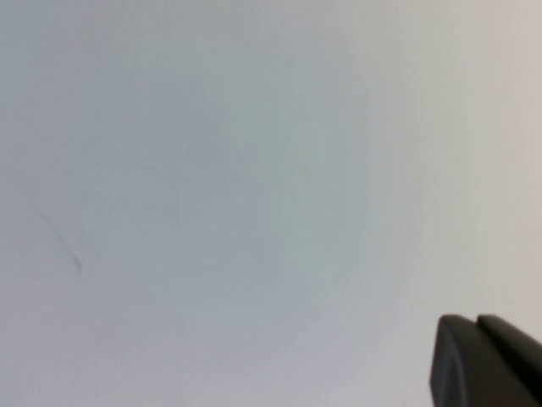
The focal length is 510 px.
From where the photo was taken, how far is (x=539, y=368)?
0.088 meters

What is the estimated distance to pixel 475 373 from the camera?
86mm
